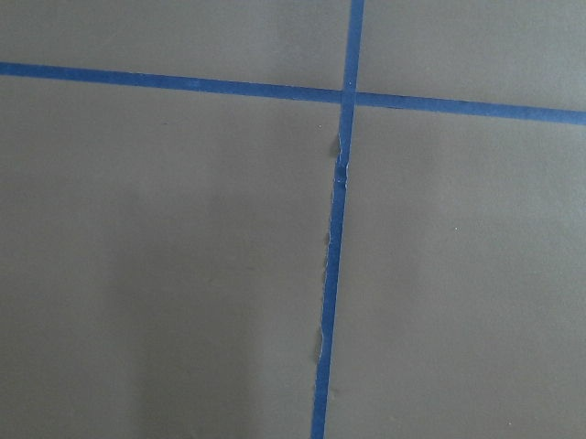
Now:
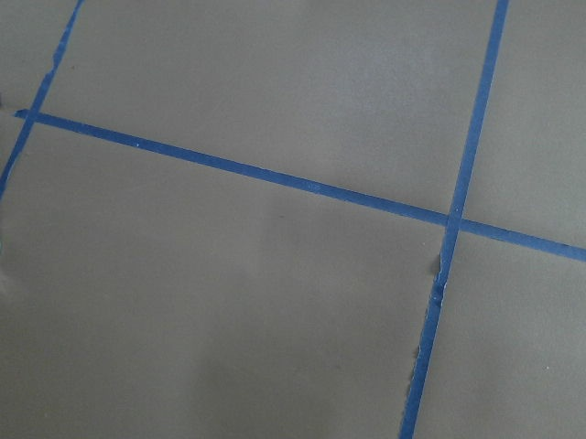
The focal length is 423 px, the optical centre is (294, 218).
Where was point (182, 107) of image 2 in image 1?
[24, 15]
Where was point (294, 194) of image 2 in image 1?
[173, 96]
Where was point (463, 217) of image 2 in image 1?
[357, 90]
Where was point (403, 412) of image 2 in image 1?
[322, 298]
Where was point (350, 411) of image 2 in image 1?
[270, 307]
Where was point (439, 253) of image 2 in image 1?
[338, 133]
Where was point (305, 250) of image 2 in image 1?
[196, 155]
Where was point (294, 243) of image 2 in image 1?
[183, 150]
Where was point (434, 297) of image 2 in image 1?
[338, 180]
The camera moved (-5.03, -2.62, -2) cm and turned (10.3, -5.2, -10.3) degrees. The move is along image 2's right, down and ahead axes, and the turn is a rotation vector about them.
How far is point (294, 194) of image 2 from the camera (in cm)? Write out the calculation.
Match in image 1: (173, 96)
Lens distortion: small
Corrected for the turn = (173, 96) rotated by (-10.3, 5.2, 10.3) degrees = (233, 161)
Shift in x = 233 - 294 = -61 px
Pixels from centre = 233 - 294 = -61 px
Depth = (focal length * move right - pixels from centre * move ahead) / shift = (423 * (-5.03) - (-61) * (-2)) / (-61) = (-2127.69 - 122) / (-61) = -2249.69 / (-61) = 36.9 cm
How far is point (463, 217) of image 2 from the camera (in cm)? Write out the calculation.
Match in image 1: (357, 90)
Lens distortion: small
Corrected for the turn = (357, 90) rotated by (-10.3, 5.2, 10.3) degrees = (409, 184)
Shift in x = 409 - 463 = -54 px
Pixels from centre = 409 - 294 = 115 px
Depth = (focal length * move right - pixels from centre * move ahead) / shift = (423 * (-5.03) - 115 * (-2)) / (-54) = (-2127.69 - (-230)) / (-54) = -1897.69 / (-54) = 35.1 cm
